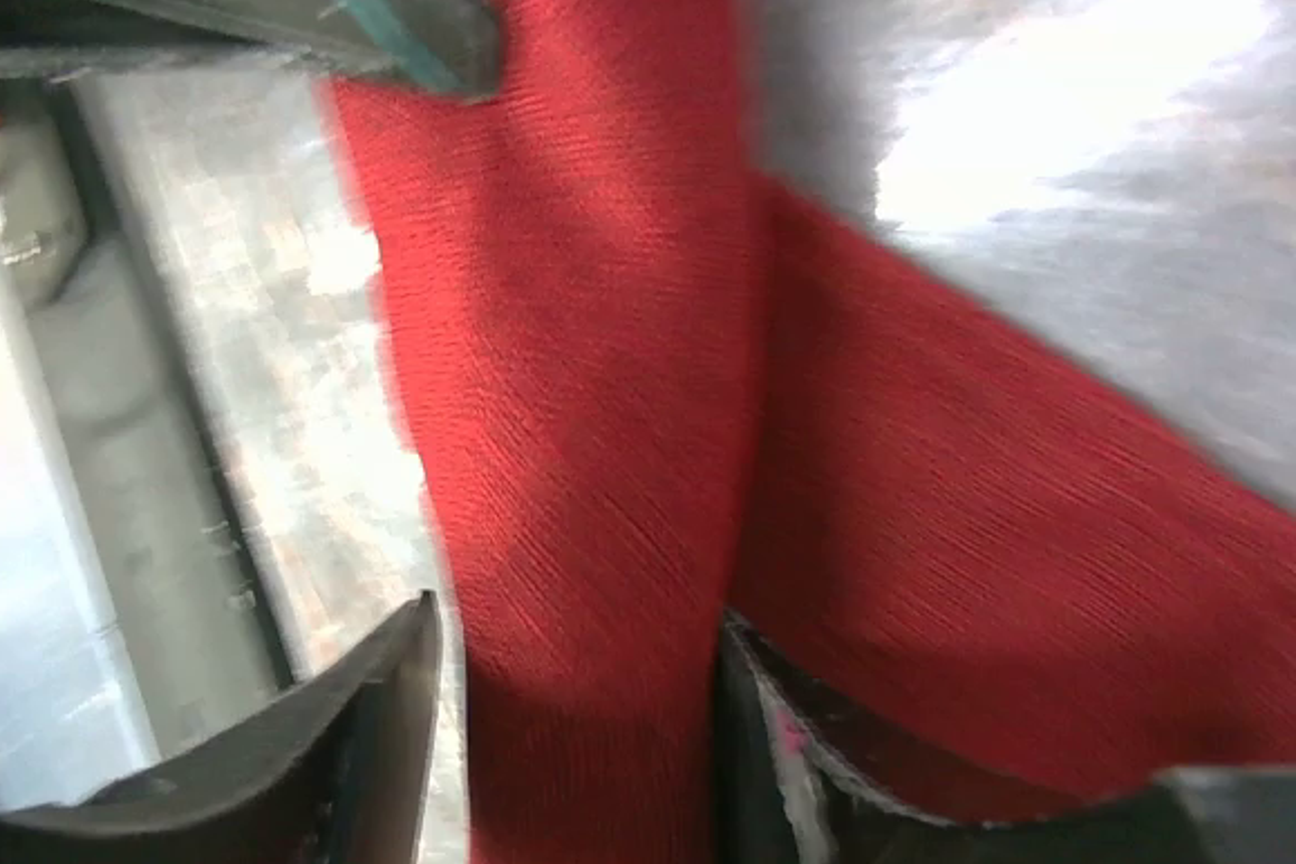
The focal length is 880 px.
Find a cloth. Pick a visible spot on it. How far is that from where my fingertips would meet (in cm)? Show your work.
Where the fingertips would meet: pixel (564, 623), depth ≈ 14.9 cm
Cloth: pixel (686, 404), depth ≈ 10.7 cm
Ahead = object depth - fingertip depth = 10.7 - 14.9 = -4.2 cm
Right of the fingertips ≈ 1.5 cm
Down from the fingertips ≈ -3.3 cm
Distance = √(ahead² + right² + down²) = √((-4.2)² + 1.5² + (-3.3)²) = 5.5 cm
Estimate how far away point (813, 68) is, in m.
0.12
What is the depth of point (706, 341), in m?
0.11
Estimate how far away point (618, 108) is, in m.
0.10
